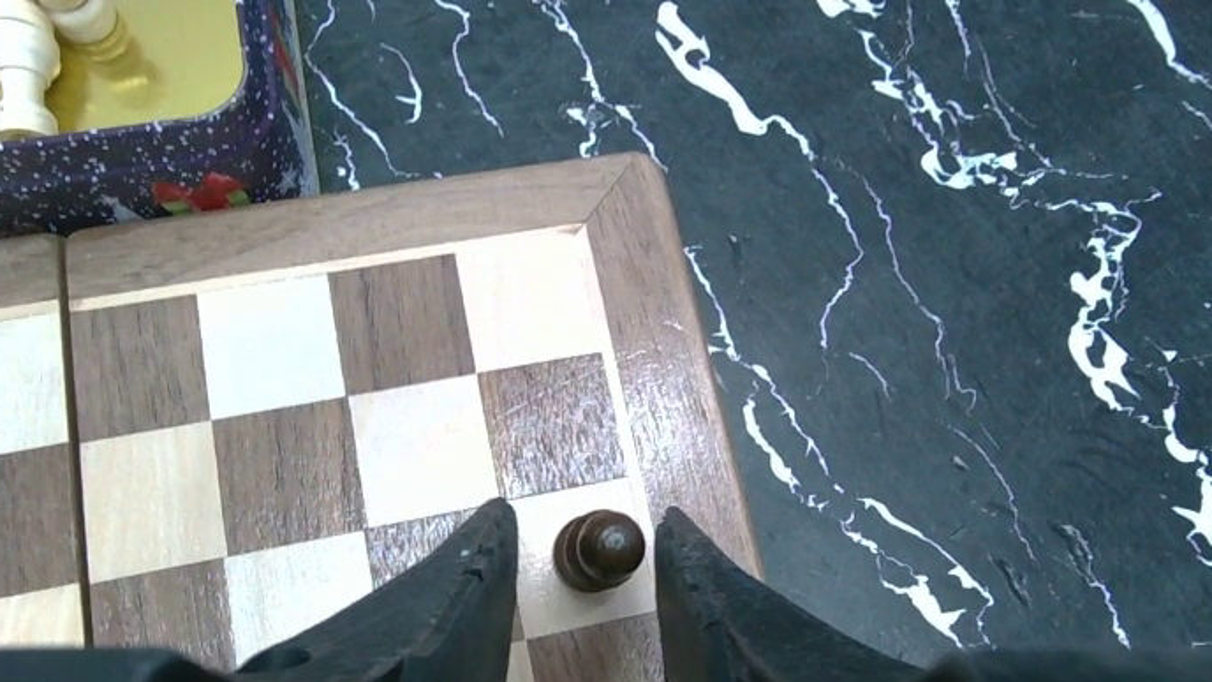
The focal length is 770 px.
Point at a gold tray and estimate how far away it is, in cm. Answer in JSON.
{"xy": [161, 74], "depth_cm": 21.1}
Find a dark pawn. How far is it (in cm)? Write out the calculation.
Location: (601, 541)
Opposite edges: (598, 511), (598, 591)
Span in the image = 591 − 511 = 80 px
Real span ≈ 1.7 cm
Depth = focal length × real span ÷ span in the image = 770 × 1.7 ÷ 80 = 16.4 cm
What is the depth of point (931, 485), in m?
0.207
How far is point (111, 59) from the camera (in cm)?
21.1
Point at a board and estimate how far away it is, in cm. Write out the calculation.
Location: (377, 356)
Opposite edges: (84, 573), (739, 486)
Span in the image = √((739 − 84)² + (573 − 486)²) = 661 px
Real span ≈ 14.3 cm
Depth = focal length × real span ÷ span in the image = 770 × 14.3 ÷ 661 = 16.7 cm
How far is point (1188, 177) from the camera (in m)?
0.237
